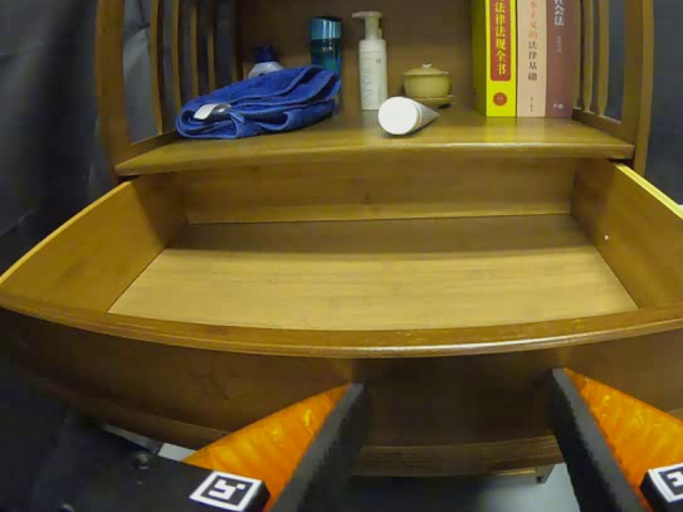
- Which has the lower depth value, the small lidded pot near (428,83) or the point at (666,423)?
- The point at (666,423) is closest.
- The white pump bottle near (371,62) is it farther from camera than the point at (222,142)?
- yes
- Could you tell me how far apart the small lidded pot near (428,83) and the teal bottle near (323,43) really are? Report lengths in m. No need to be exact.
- Roughly 0.19 m in a straight line.
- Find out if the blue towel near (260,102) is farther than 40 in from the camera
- no
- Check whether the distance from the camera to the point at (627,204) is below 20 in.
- yes
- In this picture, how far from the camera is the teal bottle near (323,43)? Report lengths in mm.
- Its depth is about 571 mm.
